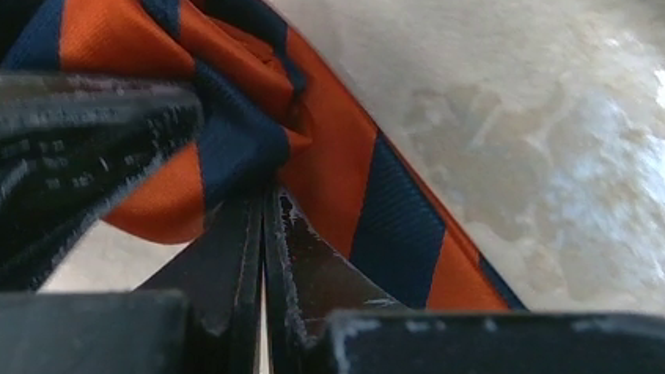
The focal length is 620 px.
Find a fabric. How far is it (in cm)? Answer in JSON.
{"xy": [142, 10], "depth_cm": 10.4}
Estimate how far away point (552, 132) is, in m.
0.129
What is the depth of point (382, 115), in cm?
14.3
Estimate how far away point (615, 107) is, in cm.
12.3
